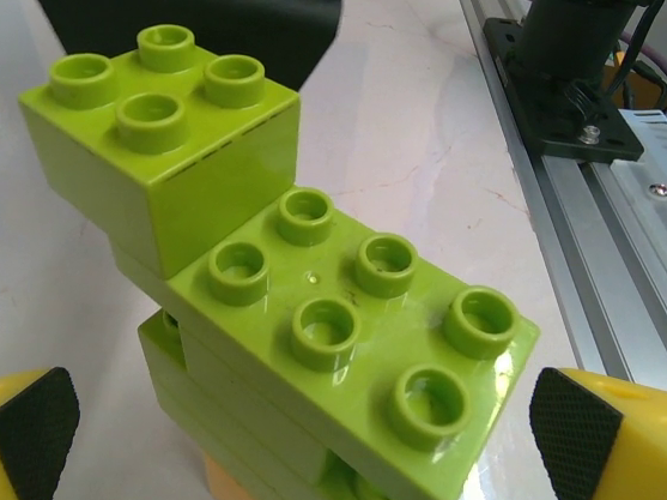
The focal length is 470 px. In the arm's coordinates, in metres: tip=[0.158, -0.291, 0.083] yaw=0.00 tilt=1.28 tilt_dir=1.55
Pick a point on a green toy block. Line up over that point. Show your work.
Green toy block: at (320, 315)
Going straight down, the gripper lands at: (304, 393)
Gap right in the picture: about 0.000 m
Gap up in the picture: about -0.005 m (measured in the arm's xy plane; from this camera angle, the point appears above the landing spot)
Picture right, in the arm's axes = (cos(yaw), sin(yaw)) = (cos(0.00), sin(0.00)) = (1.000, 0.000)
Picture up, in the arm's axes = (-sin(yaw), cos(yaw)) = (0.000, 1.000)
Move = gap right * picture right + gap up * picture up = 0.000 * (1.000, 0.000) + (-0.005) * (0.000, 1.000) = (0.000, -0.005) m
Target = tip + move = (0.158, -0.291) + (0.000, -0.005) = (0.158, -0.296) m
Length of the move = sqrt(0.000^2 + (-0.005)^2) = 0.005 m
Lined up already (within 0.02 m)? 0.005 < 0.02, so yes
